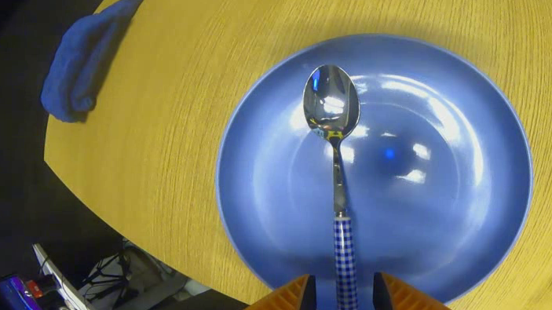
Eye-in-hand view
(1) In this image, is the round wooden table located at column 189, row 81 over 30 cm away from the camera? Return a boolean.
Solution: false
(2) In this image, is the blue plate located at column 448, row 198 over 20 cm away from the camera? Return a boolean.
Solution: false
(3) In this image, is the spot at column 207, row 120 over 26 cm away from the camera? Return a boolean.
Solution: false
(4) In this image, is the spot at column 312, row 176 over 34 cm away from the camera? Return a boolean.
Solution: false
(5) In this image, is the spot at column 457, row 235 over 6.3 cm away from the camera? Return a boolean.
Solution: true
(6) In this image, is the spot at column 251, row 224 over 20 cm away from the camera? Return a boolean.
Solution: false
